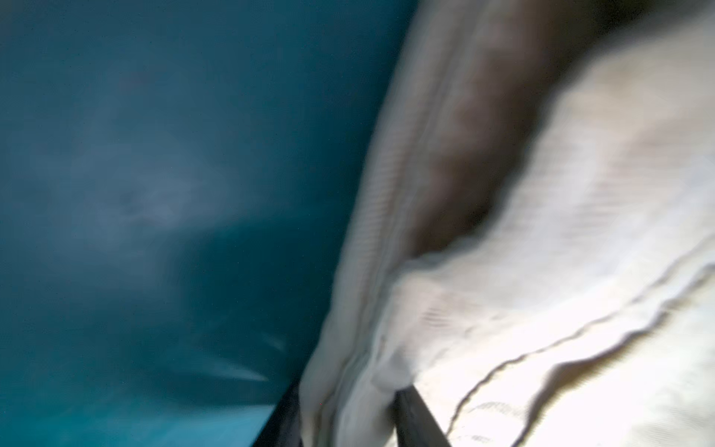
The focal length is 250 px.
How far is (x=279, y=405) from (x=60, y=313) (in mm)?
60

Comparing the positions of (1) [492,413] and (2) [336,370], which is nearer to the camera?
(2) [336,370]

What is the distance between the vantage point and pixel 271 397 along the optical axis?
3.44 inches

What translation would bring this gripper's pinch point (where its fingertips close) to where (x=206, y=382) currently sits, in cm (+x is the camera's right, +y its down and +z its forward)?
(-4.7, -0.5, -1.6)

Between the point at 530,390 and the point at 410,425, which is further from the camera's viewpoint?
the point at 530,390

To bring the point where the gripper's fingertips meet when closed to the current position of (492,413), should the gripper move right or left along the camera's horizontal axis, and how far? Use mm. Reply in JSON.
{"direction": "right", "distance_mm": 65}

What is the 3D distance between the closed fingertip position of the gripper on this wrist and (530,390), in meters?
0.09

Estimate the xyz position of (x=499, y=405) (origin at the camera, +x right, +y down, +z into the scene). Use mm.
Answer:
(67, 77, 116)

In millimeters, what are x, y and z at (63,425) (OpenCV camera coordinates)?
(-86, 54, 73)

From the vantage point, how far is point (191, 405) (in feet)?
0.27

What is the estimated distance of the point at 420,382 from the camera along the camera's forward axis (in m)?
0.09

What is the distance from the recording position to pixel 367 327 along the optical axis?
7.0cm

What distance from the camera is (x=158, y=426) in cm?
8.3

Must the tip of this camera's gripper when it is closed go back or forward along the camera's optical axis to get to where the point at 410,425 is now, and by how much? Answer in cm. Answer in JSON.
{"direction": "back", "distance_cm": 2.8}

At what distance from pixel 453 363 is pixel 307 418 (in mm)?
55

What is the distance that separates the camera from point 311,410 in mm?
77

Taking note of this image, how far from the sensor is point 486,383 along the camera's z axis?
10.7cm

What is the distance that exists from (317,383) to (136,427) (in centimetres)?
6.2

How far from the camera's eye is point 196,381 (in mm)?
79

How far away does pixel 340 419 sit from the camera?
0.237 feet

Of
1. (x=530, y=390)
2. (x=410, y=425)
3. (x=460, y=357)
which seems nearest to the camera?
(x=410, y=425)

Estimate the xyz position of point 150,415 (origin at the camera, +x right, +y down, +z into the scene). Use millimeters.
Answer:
(-66, 56, 80)

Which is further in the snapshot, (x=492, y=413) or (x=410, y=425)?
(x=492, y=413)

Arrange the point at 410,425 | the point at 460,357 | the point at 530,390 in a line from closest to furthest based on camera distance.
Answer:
the point at 410,425 < the point at 460,357 < the point at 530,390

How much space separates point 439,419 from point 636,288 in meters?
0.09

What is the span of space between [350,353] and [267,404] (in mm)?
42

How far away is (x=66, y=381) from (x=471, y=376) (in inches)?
5.16
